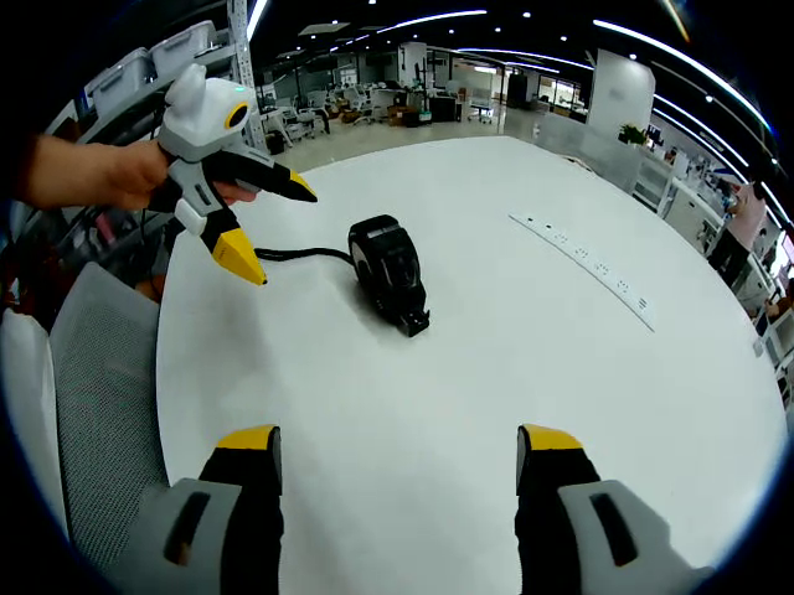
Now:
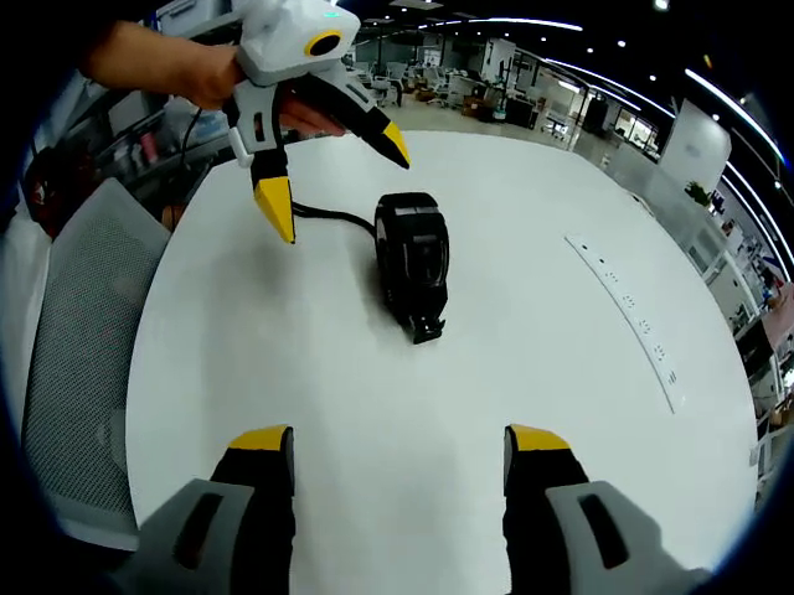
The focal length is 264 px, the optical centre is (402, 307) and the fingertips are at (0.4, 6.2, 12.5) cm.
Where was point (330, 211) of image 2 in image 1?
[303, 249]
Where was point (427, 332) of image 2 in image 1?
[418, 324]
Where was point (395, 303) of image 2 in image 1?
[385, 309]
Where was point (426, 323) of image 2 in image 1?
[415, 317]
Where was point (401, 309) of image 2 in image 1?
[391, 313]
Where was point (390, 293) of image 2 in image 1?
[379, 302]
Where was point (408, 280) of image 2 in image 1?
[391, 287]
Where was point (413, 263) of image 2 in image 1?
[393, 272]
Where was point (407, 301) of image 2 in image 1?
[394, 305]
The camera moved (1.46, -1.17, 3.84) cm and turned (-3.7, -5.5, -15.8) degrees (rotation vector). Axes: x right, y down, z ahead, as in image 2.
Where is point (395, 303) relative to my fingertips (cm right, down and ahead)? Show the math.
Match in image 1: (385, 309)
Lens distortion: small
With the camera's turn undone = (385, 309) rotated by (3.7, 5.5, 15.8) degrees = (412, 291)
Parallax in x = 412 − 395 = 17 px
Pixels from centre = 412 − 402 = 10 px
Depth = (focal length × move right − pixels from centre × move ahead) ÷ parallax = (264 × 1.46 − 10 × 3.84) ÷ 17 = (385.44 − 38.4) ÷ 17 = 347.04 ÷ 17 = 20.4 cm
Right of the camera = (x − centre x) × depth ÷ focal length = (395 − 402) × 20.4 ÷ 264 = -0.5 cm
Down from the camera = (y − centre y) × depth ÷ focal length = (303 − 307) × 20.4 ÷ 264 = -0.3 cm
Offset = (right, down, depth) − fingertips = (-0.5, -0.3, 20.4) − (0.4, 6.2, 12.5) = (-0.9, -6.5, 7.9) cm
Between the fingers? no
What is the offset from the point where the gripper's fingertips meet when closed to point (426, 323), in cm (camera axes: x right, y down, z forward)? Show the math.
Match in image 1: (415, 317)
Lens distortion: small
With the camera's turn undone = (415, 317) rotated by (3.7, 5.5, 15.8) degrees = (439, 307)
Parallax in y = 307 − 323 = -16 px
Pixels from centre = 307 − 307 = 0 px
Depth = (focal length × move down − pixels from centre × move ahead) ÷ parallax = (264 × (-1.17) − 0 × 3.84) ÷ (-16) = (-308.88 − 0) ÷ (-16) = -308.88 ÷ (-16) = 19.3 cm
Right of the camera = (x − centre x) × depth ÷ focal length = (426 − 402) × 19.3 ÷ 264 = 1.8 cm
Down from the camera = (y − centre y) × depth ÷ focal length = (323 − 307) × 19.3 ÷ 264 = 1.2 cm
Offset = (right, down, depth) − fingertips = (1.8, 1.2, 19.3) − (0.4, 6.2, 12.5) = (1.4, -5.0, 6.8) cm
Between the fingers? no
